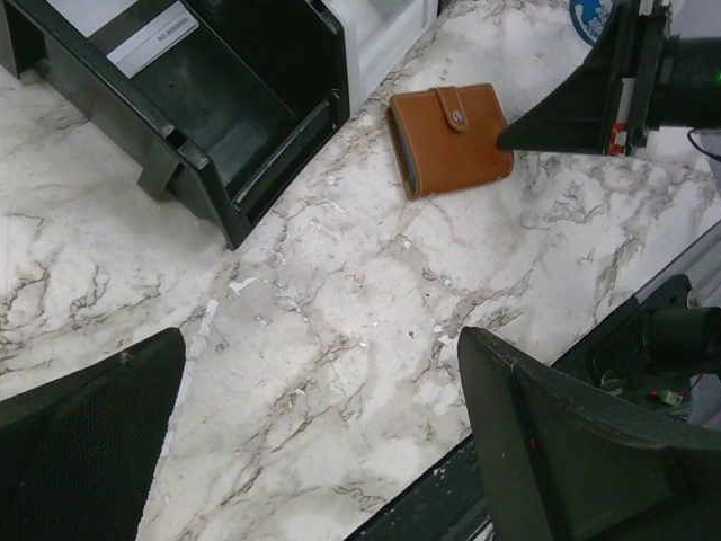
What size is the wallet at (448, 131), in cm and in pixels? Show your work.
Actual size ≈ 7.8 cm
Edge pixels: (440, 88), (460, 189)
Apparent size = √((460 − 440)² + (189 − 88)²) = 103 px
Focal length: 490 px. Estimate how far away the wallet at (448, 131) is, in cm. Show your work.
Depth = focal length × actual size ÷ apparent size = 490 × 7.8 ÷ 103 = 37.1 cm
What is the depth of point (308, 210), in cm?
32.7
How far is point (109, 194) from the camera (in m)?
0.269
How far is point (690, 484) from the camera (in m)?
0.052
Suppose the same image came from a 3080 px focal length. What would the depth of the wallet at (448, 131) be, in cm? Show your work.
Depth = focal length × actual size ÷ apparent size = 3080 × 7.8 ÷ 103 = 233.2 cm
